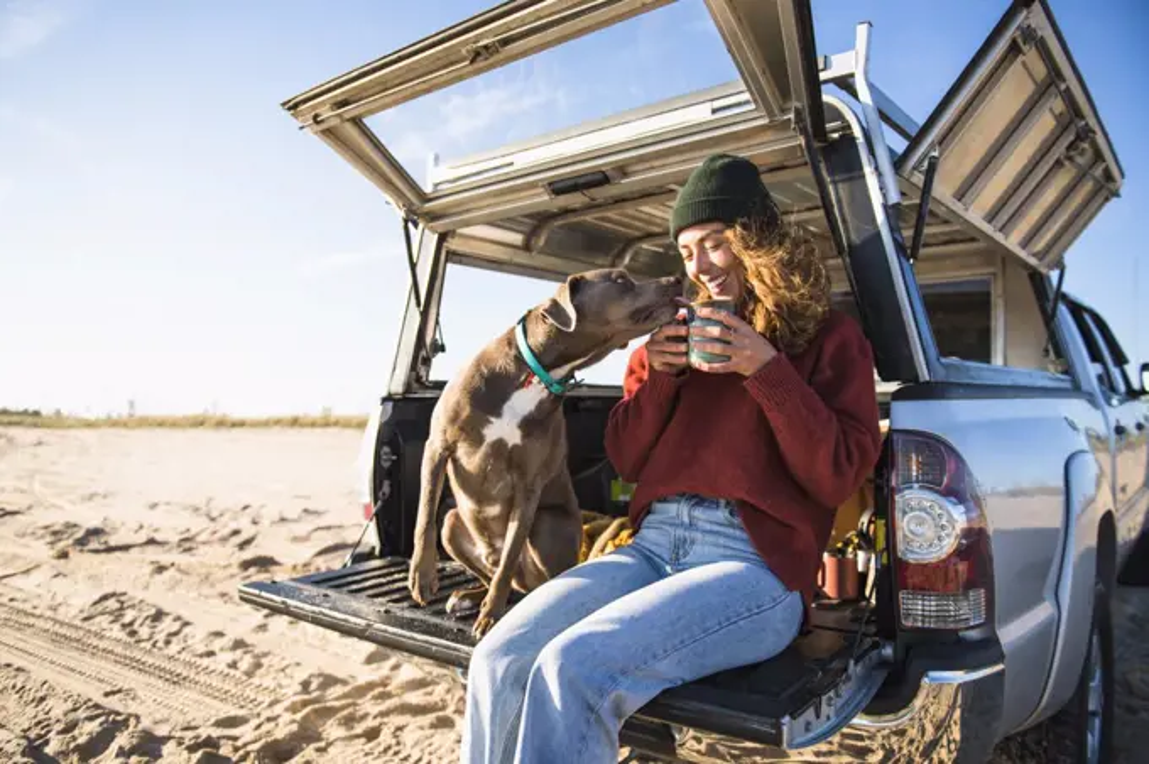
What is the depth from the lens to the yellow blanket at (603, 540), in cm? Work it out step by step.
Edges: (581, 536), (632, 536)
Physical span parallel to the image plane ≈ 23.1 cm
Span in pixels = 632 - 581 = 51 px
Focal length ≈ 840 px
Distance from the camera = focal length · physical span / span in pixels = 840 · 23.1 / 51 = 380.5 cm
